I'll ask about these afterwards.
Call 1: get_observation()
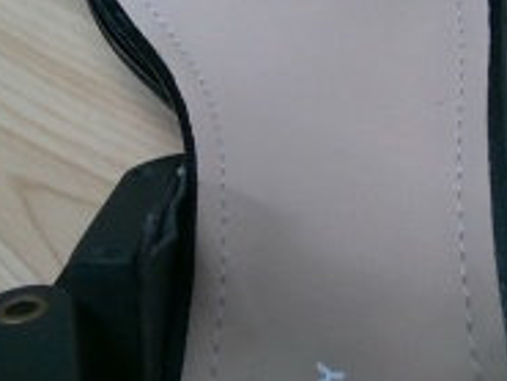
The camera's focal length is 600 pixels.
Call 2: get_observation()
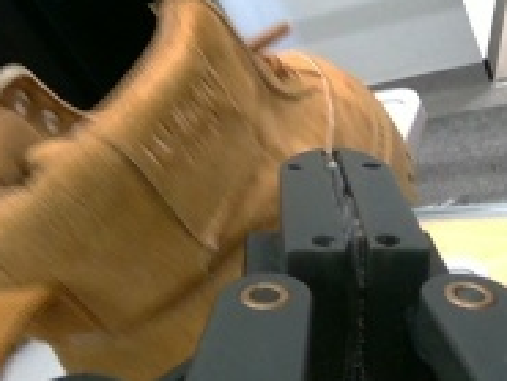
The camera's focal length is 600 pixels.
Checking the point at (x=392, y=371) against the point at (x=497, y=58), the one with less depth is the point at (x=392, y=371).
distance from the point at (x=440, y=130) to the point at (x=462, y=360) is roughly 1680 millimeters
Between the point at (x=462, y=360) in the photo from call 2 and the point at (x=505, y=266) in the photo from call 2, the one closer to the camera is the point at (x=462, y=360) in the photo from call 2.
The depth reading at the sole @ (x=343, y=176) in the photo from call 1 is 87 millimeters.
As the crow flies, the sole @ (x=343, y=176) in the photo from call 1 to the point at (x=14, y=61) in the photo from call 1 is 111 millimeters.
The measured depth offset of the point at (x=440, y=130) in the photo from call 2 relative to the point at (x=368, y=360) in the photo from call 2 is 1569 millimeters.
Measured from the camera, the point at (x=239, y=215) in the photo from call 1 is 89 millimeters away.
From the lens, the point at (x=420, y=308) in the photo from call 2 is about 73 millimeters away.
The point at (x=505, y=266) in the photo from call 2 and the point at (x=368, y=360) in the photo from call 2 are 399 millimeters apart.
